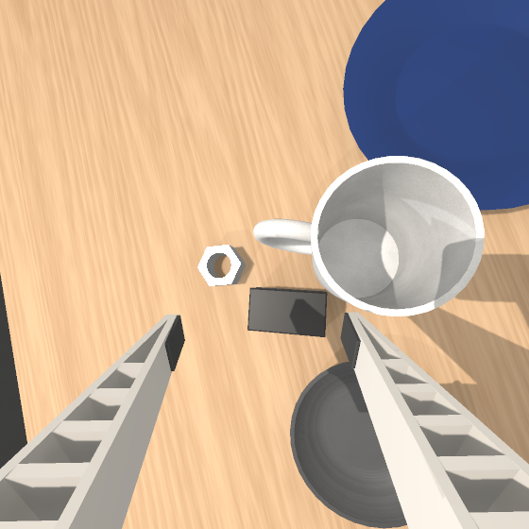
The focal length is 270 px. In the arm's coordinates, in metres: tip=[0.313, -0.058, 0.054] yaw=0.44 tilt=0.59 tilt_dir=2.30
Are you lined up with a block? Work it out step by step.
Block: pixel (287, 311)
Going straight down, the gripper lands at: (284, 308)
Error right in the image ≈ 0.002 m
Error up in the image ≈ -0.002 m
Image right, in the arm's axes = (cos(yaw), sin(yaw)) = (cos(0.44), sin(0.44)) = (0.905, 0.426)
Image up, in the arm's axes = (-sin(yaw), cos(yaw)) = (-0.426, 0.905)
Move = error right × image right + error up × image up = 0.002 × (0.905, 0.426) + (-0.002) × (-0.426, 0.905) = (0.003, -0.001) m
Goal = tip + move = (0.313, -0.058) + (0.003, -0.001) = (0.316, -0.059) m
Length of the move = √(0.003² + (-0.001)²) = 0.003 m
Lined up (within 0.02 m)? 0.003 < 0.02, so yes
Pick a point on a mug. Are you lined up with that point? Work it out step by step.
Mug: pixel (388, 236)
Going straight down, the gripper lands at: (284, 308)
Error right in the image ≈ 0.079 m
Error up in the image ≈ 0.052 m
Image right, in the arm's axes = (cos(yaw), sin(yaw)) = (cos(0.44), sin(0.44)) = (0.905, 0.426)
Image up, in the arm's axes = (-sin(yaw), cos(yaw)) = (-0.426, 0.905)
Move = error right × image right + error up × image up = 0.079 × (0.905, 0.426) + 0.052 × (-0.426, 0.905) = (0.049, 0.081) m
Goal = tip + move = (0.313, -0.058) + (0.049, 0.081) = (0.362, 0.023) m
Length of the move = √(0.049² + 0.081²) = 0.095 m
Lined up (within 0.02 m)? 0.095 ≥ 0.02, so no
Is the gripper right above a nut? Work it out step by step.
Nut: pixel (211, 262)
Going straight down, the gripper lands at: (284, 308)
Error right in the image ≈ -0.065 m
Error up in the image ≈ 0.036 m
Image right, in the arm's axes = (cos(yaw), sin(yaw)) = (cos(0.44), sin(0.44)) = (0.905, 0.426)
Image up, in the arm's axes = (-sin(yaw), cos(yaw)) = (-0.426, 0.905)
Move = error right × image right + error up × image up = -0.065 × (0.905, 0.426) + 0.036 × (-0.426, 0.905) = (-0.074, 0.005) m
Goal = tip + move = (0.313, -0.058) + (-0.074, 0.005) = (0.239, -0.053) m
Length of the move = √((-0.074)² + 0.005²) = 0.074 m
Lined up (within 0.02 m)? 0.074 ≥ 0.02, so no
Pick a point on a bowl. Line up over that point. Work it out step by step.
Bowl: pixel (343, 451)
Going straight down, the gripper lands at: (284, 308)
Error right in the image ≈ 0.039 m
Error up in the image ≈ -0.110 m
Image right, in the arm's axes = (cos(yaw), sin(yaw)) = (cos(0.44), sin(0.44)) = (0.905, 0.426)
Image up, in the arm's axes = (-sin(yaw), cos(yaw)) = (-0.426, 0.905)
Move = error right × image right + error up × image up = 0.039 × (0.905, 0.426) + (-0.110) × (-0.426, 0.905) = (0.082, -0.083) m
Goal = tip + move = (0.313, -0.058) + (0.082, -0.083) = (0.395, -0.141) m
Length of the move = √(0.082² + (-0.083)²) = 0.117 m
Already lined up (within 0.02 m)? 0.117 ≥ 0.02, so no
